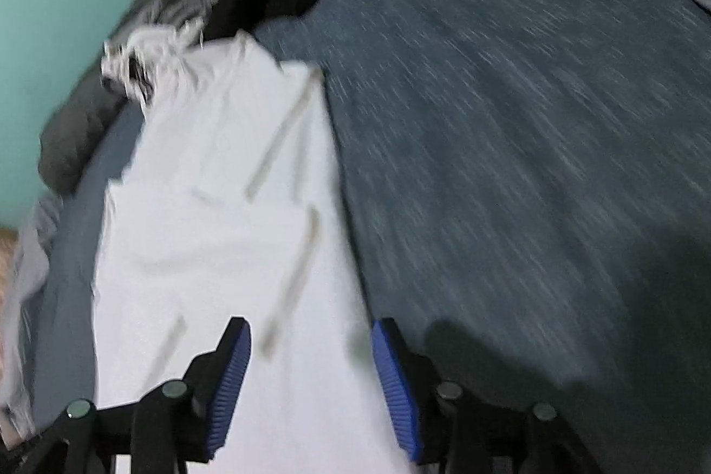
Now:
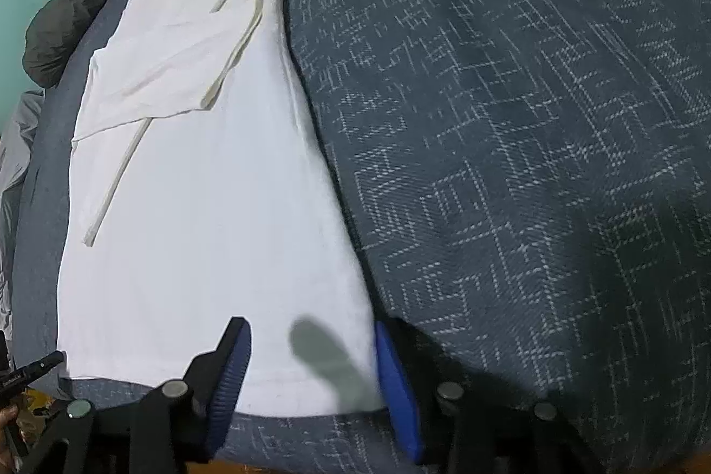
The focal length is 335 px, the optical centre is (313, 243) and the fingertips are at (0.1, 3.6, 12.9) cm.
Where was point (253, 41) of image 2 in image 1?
[314, 282]
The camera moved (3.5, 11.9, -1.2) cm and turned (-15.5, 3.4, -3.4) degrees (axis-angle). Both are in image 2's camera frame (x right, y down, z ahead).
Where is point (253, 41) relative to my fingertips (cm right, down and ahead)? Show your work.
In image 1: (314, 282)
Lens distortion: too large to triangulate
Estimated depth ≈ 21.3 cm
Right of the camera ≈ -4.4 cm
Down from the camera ≈ -15.0 cm
Offset = (right, down, depth) - fingertips = (-4.4, -15.0, 21.3) - (0.1, 3.6, 12.9) = (-4.5, -18.6, 8.4) cm
Between the fingers? no
